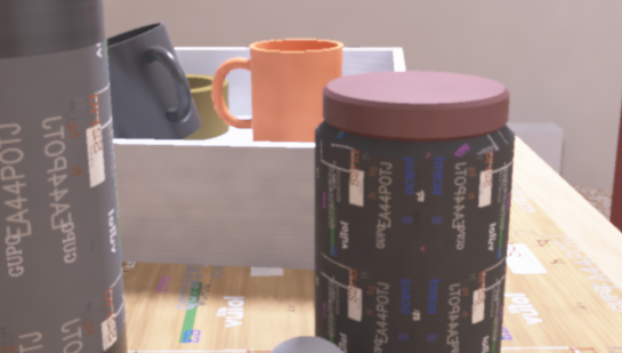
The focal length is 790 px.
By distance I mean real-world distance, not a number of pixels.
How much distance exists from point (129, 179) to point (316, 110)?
0.244 m

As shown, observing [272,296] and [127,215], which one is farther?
[127,215]

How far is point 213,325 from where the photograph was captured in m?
0.406

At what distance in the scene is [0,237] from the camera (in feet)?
0.856

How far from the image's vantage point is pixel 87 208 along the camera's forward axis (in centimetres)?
28.0

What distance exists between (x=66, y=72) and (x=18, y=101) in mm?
19

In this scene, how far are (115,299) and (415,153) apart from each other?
0.129 meters

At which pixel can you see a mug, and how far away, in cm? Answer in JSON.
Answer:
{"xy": [283, 88], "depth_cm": 66.7}

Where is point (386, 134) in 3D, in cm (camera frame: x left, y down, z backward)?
(-2.9, -1.6, -30.7)

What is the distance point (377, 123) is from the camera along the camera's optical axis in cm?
30.8

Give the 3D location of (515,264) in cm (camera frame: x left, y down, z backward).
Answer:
(-12.1, 5.2, -48.2)

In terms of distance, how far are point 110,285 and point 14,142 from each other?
0.238 ft

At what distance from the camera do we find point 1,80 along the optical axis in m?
0.248

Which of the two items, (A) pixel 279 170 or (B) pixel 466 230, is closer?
(B) pixel 466 230

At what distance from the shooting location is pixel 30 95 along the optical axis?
0.254 meters

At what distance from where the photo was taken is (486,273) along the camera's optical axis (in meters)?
0.329

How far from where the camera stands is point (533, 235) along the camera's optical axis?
1.729ft

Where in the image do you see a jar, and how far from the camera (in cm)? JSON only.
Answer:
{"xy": [413, 230], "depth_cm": 31.2}
